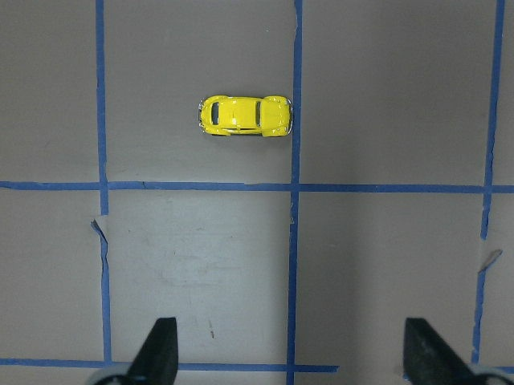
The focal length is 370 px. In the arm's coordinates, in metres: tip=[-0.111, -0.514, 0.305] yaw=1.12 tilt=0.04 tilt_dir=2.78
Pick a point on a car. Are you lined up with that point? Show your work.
Car: pixel (226, 115)
Spot straight below the gripper: (272, 221)
Error right in the image ~ -0.051 m
Error up in the image ~ 0.130 m
Image right, in the arm's axes = (cos(yaw), sin(yaw)) = (cos(1.12), sin(1.12)) = (0.436, 0.900)
Image up, in the arm's axes = (-sin(yaw), cos(yaw)) = (-0.900, 0.436)
Move = error right * image right + error up * image up = -0.051 * (0.436, 0.900) + 0.130 * (-0.900, 0.436) = (-0.139, 0.011) m
Target = tip + move = (-0.111, -0.514) + (-0.139, 0.011) = (-0.250, -0.503) m
Length of the move = sqrt((-0.139)**2 + 0.011**2) = 0.139 m
Lined up (within 0.02 m)? 0.139 >= 0.02, so no
